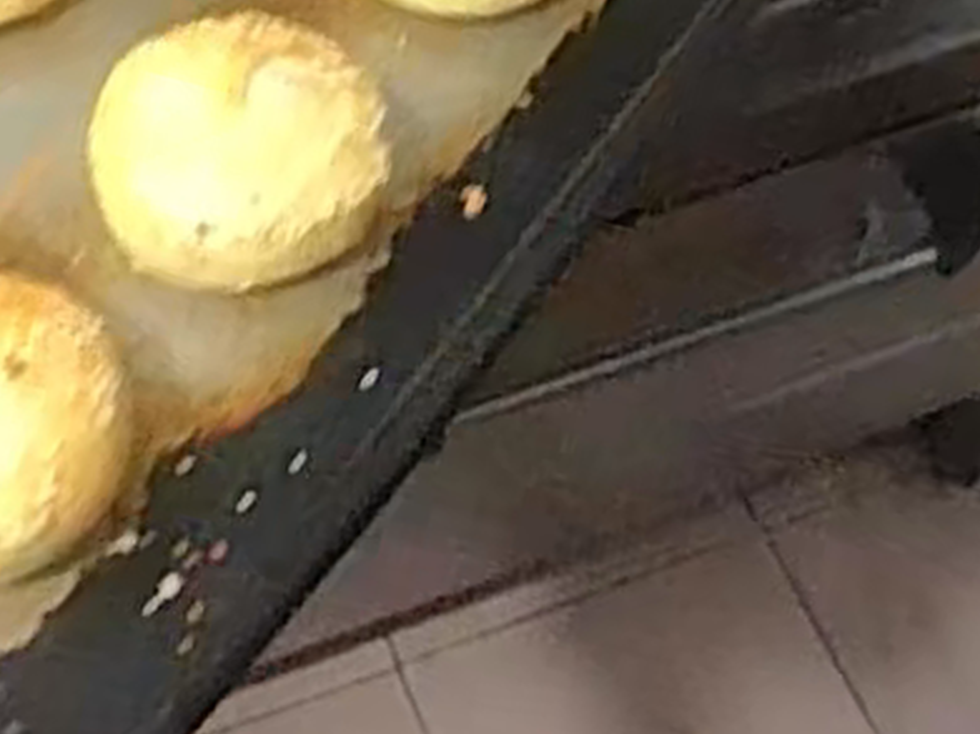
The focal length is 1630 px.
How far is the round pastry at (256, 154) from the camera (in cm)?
33.5
